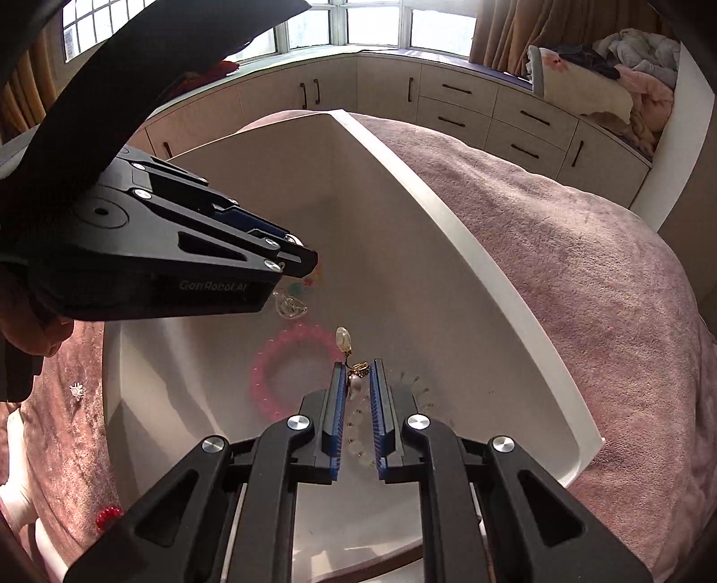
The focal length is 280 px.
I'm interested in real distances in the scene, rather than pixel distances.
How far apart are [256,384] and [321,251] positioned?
0.12 metres

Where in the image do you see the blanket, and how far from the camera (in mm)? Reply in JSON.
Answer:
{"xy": [582, 292], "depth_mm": 172}

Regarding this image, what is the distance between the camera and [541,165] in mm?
890

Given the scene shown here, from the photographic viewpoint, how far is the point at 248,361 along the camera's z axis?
0.603 ft

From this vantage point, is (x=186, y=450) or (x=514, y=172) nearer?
(x=186, y=450)

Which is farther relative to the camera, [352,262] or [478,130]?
[478,130]

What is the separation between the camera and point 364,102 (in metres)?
1.17

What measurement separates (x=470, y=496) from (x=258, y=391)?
15.9 centimetres

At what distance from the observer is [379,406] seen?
88mm

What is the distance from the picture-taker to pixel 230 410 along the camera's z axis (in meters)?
0.16

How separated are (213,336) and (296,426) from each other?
0.15 metres

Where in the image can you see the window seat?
(515, 79)

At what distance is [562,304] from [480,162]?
0.668 feet

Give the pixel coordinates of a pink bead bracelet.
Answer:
(287, 359)

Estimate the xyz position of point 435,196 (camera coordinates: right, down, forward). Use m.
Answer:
(0.040, -0.053, 0.132)

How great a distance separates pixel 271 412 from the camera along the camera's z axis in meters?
0.17

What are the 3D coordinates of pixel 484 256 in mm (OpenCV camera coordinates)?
(55, -19, 111)

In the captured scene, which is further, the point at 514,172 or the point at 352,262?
the point at 514,172

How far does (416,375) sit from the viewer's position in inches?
6.99

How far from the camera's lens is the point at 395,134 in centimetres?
31.8
